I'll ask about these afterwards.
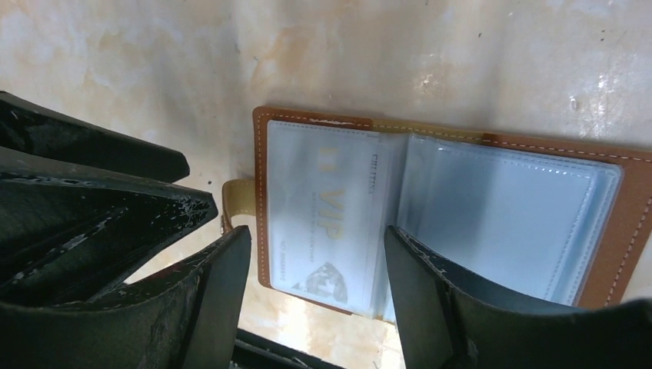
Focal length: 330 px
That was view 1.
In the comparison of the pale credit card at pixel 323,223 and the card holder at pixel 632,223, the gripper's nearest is the pale credit card.
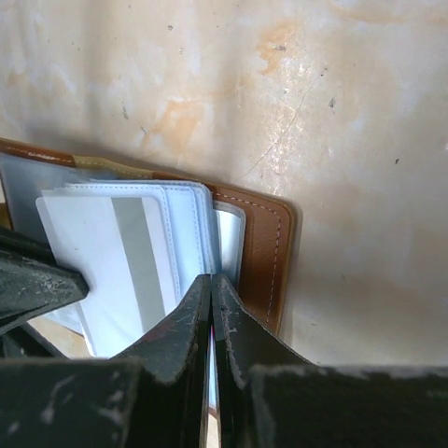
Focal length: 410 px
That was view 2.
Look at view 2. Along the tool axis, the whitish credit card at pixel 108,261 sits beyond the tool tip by 18 mm.
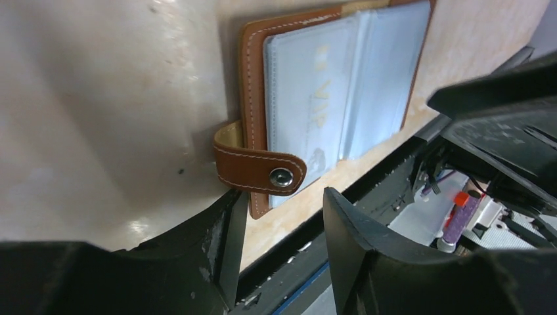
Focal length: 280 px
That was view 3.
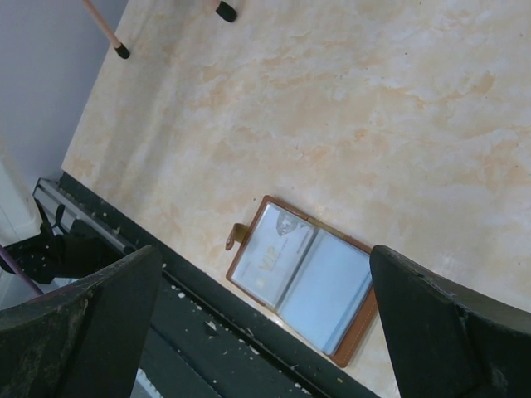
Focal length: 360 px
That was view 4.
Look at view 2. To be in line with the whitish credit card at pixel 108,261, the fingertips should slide 45 mm to the left.
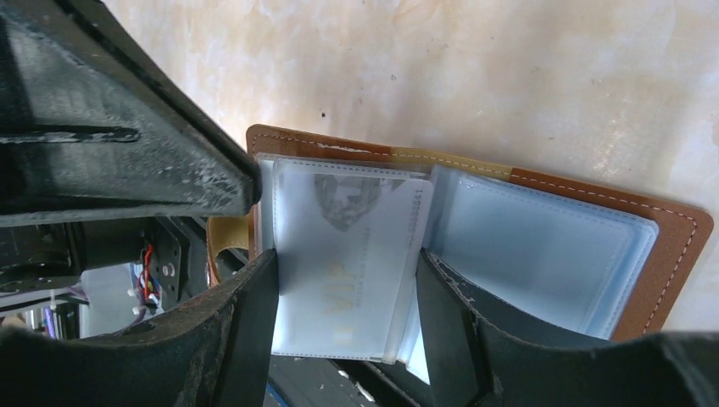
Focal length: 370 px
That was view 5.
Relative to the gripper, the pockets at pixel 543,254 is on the right.
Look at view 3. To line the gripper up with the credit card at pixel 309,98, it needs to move 13 mm to the right.
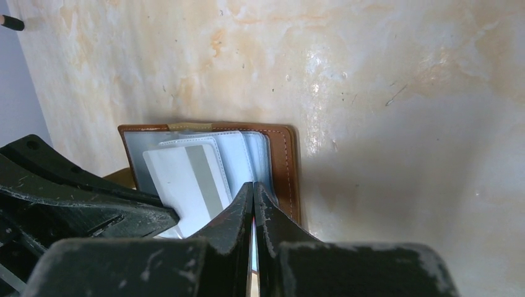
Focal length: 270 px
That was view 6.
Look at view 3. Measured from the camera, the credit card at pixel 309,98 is 139 mm away.
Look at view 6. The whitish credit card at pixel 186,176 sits 52 mm from the gripper's fingertips.
